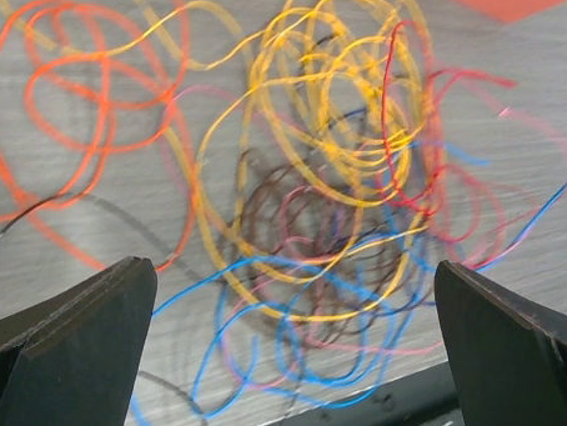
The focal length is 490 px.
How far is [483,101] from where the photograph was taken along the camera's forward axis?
1.424ft

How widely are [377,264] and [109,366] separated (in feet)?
0.895

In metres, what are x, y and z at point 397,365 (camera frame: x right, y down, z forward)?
(0.088, 0.117, 0.374)

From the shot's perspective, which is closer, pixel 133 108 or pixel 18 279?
pixel 18 279

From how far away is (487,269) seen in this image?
1.400ft

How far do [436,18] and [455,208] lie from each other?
16.2 cm

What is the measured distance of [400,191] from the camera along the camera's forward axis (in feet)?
1.226

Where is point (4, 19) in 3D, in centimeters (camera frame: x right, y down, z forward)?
(-14.5, -10.1, 26.0)

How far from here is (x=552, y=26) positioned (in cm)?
48.8

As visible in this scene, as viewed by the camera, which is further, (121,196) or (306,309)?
(306,309)

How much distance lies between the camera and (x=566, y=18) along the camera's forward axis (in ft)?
1.644

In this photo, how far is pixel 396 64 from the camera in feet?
1.264

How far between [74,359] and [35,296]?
0.609 ft

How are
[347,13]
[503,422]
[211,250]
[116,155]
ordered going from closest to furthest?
[503,422]
[116,155]
[211,250]
[347,13]

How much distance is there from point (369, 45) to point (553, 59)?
242 mm

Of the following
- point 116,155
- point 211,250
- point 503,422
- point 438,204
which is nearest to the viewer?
point 503,422

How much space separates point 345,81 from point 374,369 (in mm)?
214

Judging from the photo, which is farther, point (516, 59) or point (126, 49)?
point (516, 59)

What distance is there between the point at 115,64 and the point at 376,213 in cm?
20.2

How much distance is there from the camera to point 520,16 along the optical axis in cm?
43.4

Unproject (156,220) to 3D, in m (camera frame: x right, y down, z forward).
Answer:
(-0.075, 0.004, 0.293)

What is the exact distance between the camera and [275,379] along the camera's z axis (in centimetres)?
32.4

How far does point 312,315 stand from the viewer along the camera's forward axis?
1.102 feet
